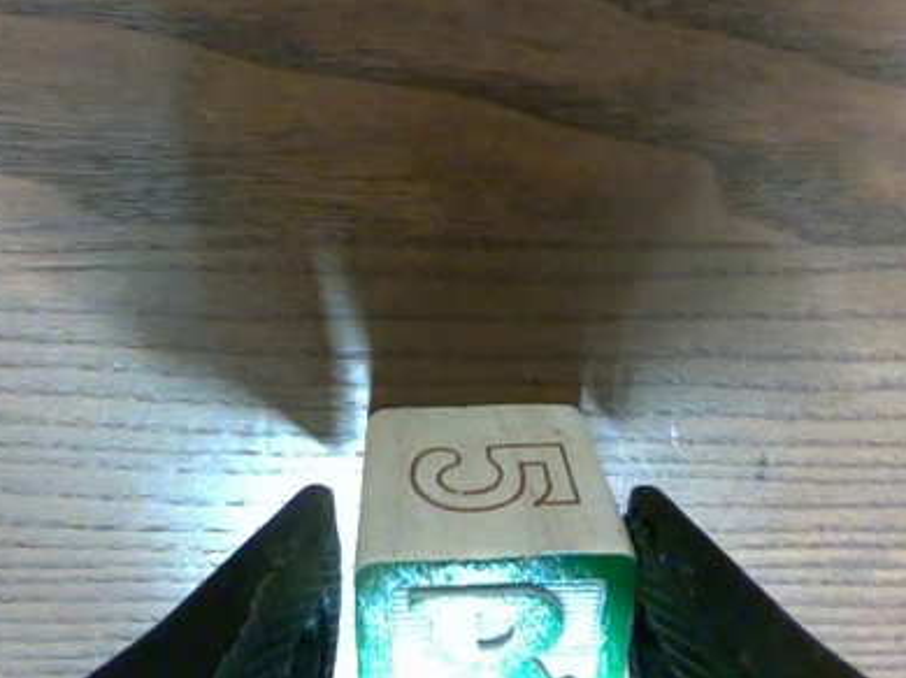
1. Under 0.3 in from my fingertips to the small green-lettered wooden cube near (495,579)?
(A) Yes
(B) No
B
